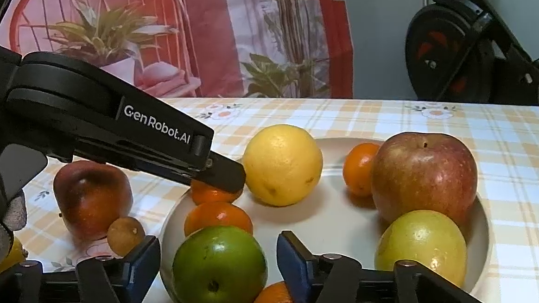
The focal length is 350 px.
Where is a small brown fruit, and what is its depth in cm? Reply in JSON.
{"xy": [126, 234], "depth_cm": 21.9}
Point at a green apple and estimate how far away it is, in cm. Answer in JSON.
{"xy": [219, 273], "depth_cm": 14.4}
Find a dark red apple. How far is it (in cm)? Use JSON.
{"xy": [92, 196], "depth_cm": 22.4}
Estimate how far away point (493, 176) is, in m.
0.211
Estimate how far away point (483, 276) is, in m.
0.115
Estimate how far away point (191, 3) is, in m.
0.741
